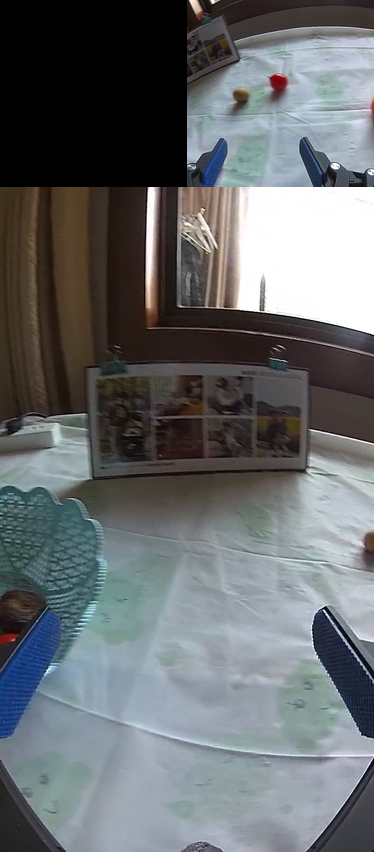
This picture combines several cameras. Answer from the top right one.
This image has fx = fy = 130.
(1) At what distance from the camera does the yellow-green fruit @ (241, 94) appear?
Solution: 21.4 cm.
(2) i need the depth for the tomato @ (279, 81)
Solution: 20.5 cm.
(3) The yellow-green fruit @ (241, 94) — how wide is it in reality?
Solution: 2.8 cm.
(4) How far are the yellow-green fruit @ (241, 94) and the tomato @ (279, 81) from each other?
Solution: 6.4 cm.
